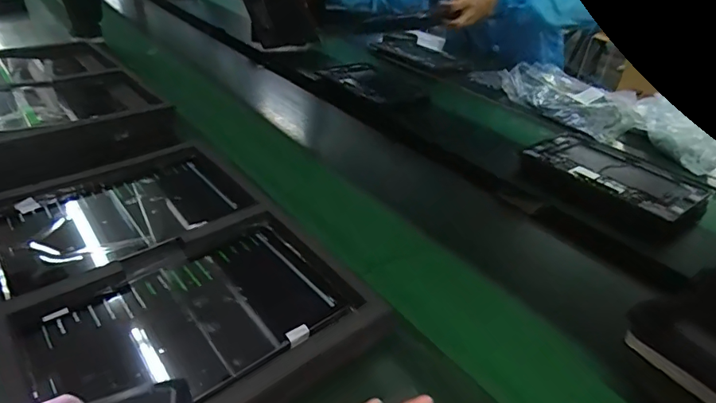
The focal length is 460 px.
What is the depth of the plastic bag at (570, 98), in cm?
103.5
